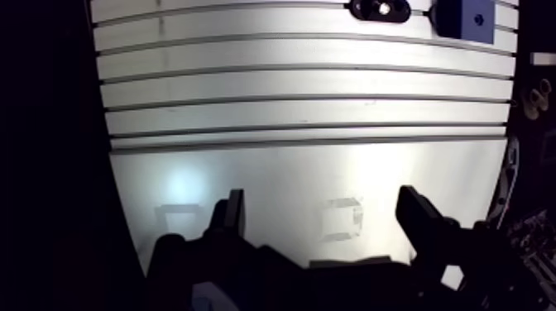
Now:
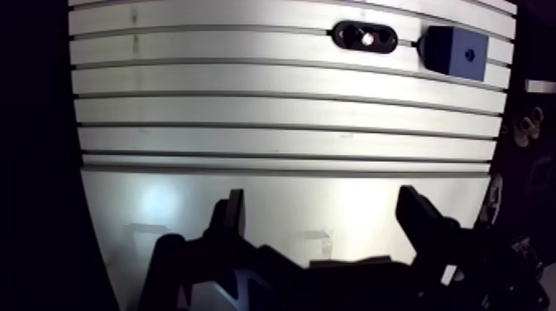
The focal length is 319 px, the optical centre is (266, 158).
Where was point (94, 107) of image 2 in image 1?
[120, 91]
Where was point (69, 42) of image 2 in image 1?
[93, 30]
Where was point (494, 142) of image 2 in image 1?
[508, 105]
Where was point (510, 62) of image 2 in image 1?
[516, 27]
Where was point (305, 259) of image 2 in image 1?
[336, 229]
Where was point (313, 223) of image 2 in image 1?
[343, 191]
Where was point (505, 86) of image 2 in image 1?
[514, 50]
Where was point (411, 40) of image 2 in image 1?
[423, 10]
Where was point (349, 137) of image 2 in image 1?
[372, 104]
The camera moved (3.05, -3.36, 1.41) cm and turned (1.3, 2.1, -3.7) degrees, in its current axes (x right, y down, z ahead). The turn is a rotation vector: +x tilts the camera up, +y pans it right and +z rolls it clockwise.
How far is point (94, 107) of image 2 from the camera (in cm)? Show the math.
In image 1: (120, 91)
Lens distortion: too large to triangulate
Depth by eye ≈ 46.7 cm
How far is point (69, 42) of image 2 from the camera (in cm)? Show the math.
In image 1: (93, 30)
Lens distortion: too large to triangulate
Depth by eye ≈ 42.4 cm
